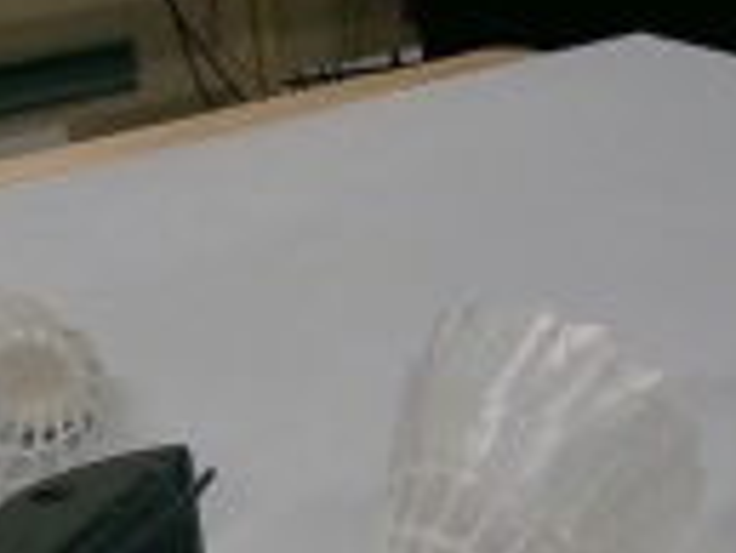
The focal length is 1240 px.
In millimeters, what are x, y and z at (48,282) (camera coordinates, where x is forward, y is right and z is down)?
(413, -95, 3)

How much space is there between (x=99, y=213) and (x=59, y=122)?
121.9 centimetres

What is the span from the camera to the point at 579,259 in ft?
1.315

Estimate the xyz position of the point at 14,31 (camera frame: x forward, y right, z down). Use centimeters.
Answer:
(157.9, -39.0, -27.6)

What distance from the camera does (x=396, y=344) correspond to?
0.354m

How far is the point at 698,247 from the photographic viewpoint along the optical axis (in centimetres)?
40.3

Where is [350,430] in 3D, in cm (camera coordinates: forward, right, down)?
(31.5, -0.3, 3.9)

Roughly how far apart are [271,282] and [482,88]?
0.716 ft

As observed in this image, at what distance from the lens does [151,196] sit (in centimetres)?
48.0

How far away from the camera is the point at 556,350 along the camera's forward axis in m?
0.219

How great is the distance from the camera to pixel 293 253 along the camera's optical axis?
1.379 feet

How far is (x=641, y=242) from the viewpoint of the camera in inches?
16.15

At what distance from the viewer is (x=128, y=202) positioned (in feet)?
1.553

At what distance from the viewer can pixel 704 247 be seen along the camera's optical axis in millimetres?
403
